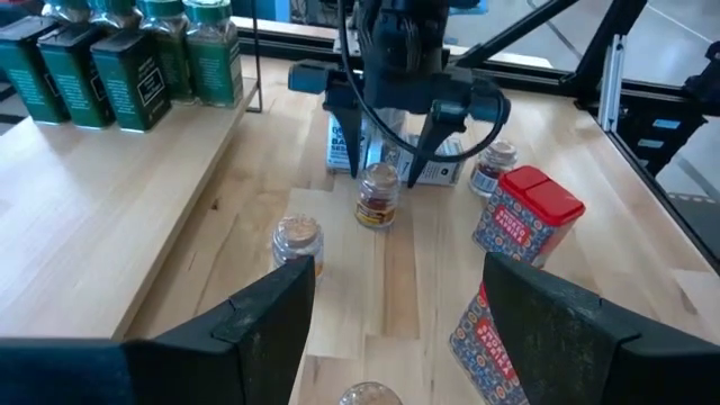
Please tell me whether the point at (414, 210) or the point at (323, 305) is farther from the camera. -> The point at (414, 210).
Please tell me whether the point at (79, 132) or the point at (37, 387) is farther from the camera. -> The point at (79, 132).
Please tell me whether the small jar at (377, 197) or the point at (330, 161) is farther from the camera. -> The point at (330, 161).
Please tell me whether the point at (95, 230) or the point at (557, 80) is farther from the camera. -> The point at (557, 80).
